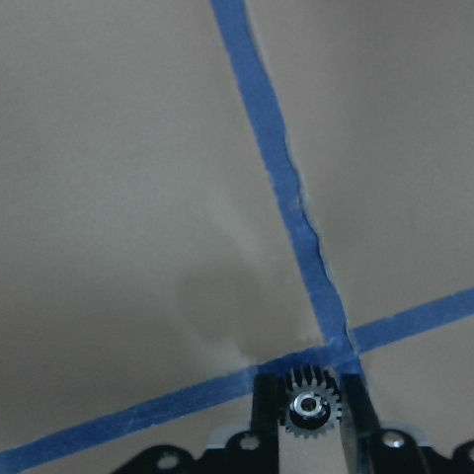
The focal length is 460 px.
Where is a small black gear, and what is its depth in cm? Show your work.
Pixel: (312, 412)
Opposite edges: (312, 366), (312, 435)
Apparent span = 435 - 366 = 69 px
True span ≈ 2.2 cm
Depth = focal length × true span / apparent span = 460 × 2.2 / 69 = 14.7 cm
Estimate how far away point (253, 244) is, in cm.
14.9
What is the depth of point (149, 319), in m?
0.152
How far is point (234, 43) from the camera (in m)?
0.135
